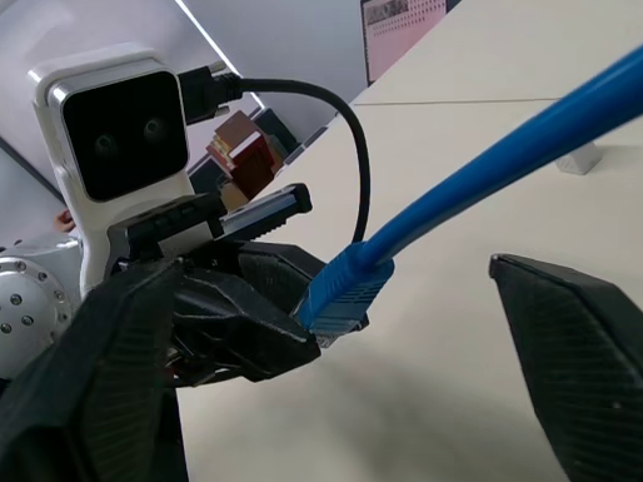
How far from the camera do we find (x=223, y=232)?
0.186 m

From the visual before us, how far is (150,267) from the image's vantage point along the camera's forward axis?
8.9 centimetres

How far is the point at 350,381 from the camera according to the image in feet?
0.988

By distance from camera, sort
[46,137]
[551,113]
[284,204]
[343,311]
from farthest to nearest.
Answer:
[284,204]
[46,137]
[343,311]
[551,113]

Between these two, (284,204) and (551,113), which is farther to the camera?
(284,204)

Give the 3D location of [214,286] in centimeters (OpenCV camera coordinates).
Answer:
(-3.1, 1.3, 14.3)

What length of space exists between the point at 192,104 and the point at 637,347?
162 mm

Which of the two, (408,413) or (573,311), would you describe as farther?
(408,413)

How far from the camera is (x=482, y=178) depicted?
0.214ft

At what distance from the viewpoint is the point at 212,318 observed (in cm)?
12.8

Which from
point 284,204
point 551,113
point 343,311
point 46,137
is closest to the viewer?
point 551,113

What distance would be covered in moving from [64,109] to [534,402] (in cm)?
14.6

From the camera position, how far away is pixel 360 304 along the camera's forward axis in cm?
10.5

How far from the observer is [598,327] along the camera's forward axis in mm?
71

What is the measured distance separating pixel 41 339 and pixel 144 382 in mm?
213

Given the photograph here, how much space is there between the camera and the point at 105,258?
17.8cm

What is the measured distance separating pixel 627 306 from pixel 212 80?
15.9 cm

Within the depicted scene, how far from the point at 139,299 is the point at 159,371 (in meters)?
0.014

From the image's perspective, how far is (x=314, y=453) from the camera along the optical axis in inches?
10.91

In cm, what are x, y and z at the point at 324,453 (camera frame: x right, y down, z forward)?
(0.2, 11.6, 27.3)

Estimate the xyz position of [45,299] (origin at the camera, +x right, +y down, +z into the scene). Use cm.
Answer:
(-14.1, 3.0, 24.3)

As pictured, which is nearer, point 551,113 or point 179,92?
point 551,113

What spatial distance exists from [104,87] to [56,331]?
15.5cm
